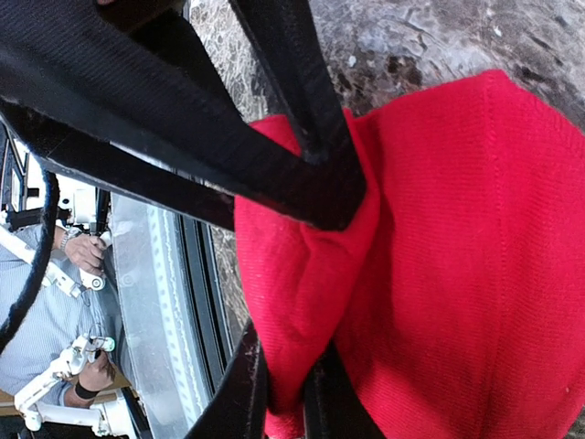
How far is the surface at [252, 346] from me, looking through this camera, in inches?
2.5
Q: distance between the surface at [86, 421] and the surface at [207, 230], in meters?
0.943
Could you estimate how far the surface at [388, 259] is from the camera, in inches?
2.7
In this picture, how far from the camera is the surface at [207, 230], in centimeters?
15.8
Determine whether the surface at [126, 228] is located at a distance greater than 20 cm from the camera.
Yep.
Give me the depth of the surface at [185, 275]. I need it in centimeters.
19.3
